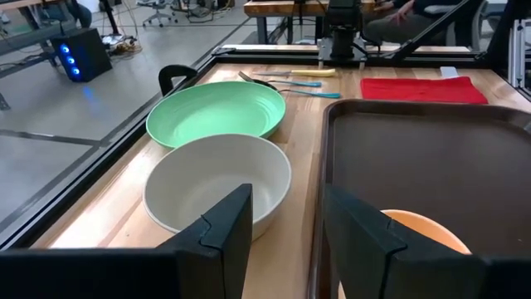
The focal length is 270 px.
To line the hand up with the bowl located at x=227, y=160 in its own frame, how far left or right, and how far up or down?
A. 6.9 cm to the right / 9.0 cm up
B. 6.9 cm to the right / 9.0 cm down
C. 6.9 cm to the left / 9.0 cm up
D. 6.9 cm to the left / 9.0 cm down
D

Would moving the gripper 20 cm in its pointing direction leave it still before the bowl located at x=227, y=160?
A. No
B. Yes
B

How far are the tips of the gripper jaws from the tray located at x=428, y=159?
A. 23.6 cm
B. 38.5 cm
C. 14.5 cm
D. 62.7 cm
B

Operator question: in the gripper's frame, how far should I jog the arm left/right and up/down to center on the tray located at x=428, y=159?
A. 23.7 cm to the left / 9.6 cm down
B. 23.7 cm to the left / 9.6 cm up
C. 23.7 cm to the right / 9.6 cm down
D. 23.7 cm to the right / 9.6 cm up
C

